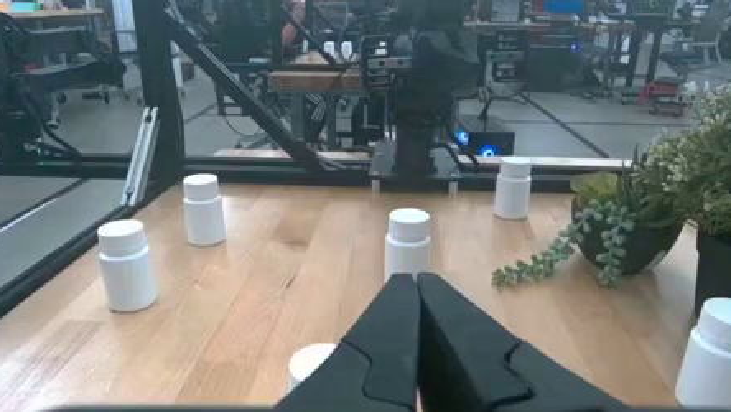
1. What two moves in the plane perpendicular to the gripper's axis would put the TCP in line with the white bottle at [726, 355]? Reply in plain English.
Shift 20.9 centimetres to the right and 13.3 centimetres down.
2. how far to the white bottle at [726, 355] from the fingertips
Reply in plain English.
Close to 30.2 centimetres.
